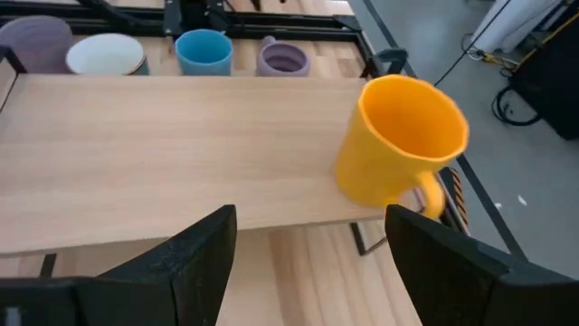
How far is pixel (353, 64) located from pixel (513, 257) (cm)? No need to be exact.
66 centimeters
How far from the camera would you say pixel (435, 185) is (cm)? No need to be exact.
22 centimeters
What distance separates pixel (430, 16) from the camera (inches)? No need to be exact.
110 inches
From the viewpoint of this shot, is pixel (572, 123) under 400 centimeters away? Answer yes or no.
yes
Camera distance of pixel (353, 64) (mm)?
670 millimeters
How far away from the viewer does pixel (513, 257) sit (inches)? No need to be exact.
3 inches
